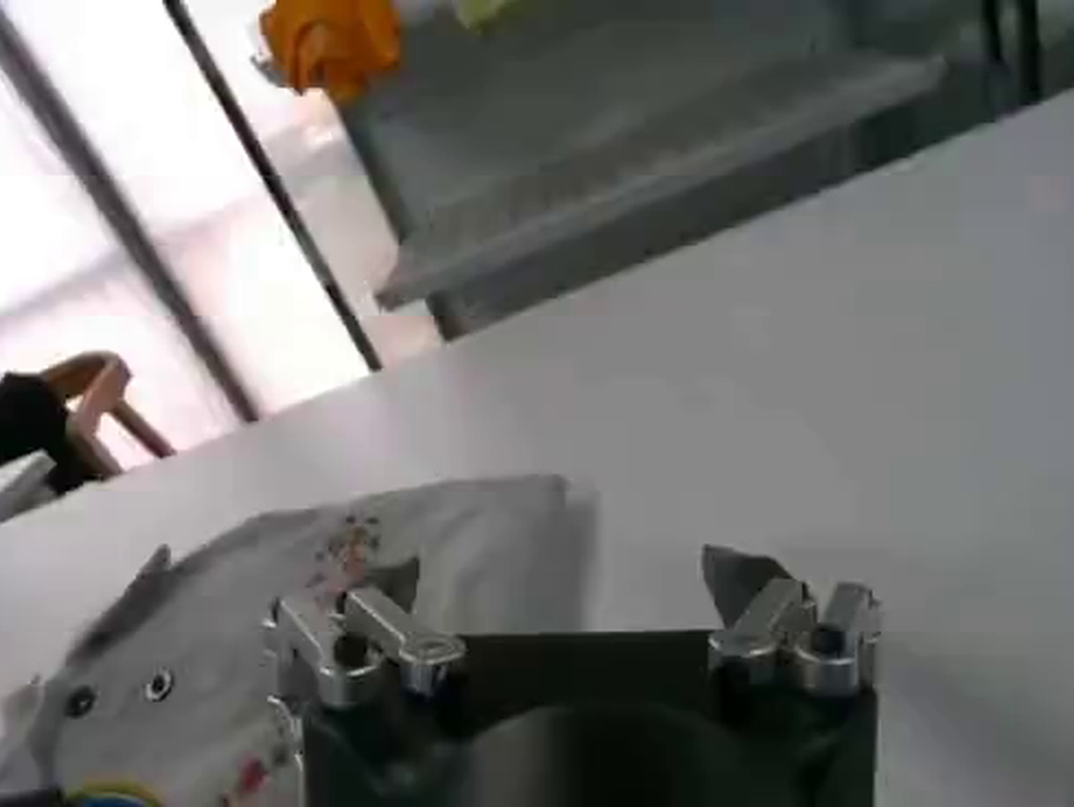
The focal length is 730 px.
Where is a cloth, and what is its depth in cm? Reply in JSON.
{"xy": [332, 38], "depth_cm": 98.7}
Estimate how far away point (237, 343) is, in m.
1.908
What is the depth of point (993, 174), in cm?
48.2
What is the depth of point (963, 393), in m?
0.314
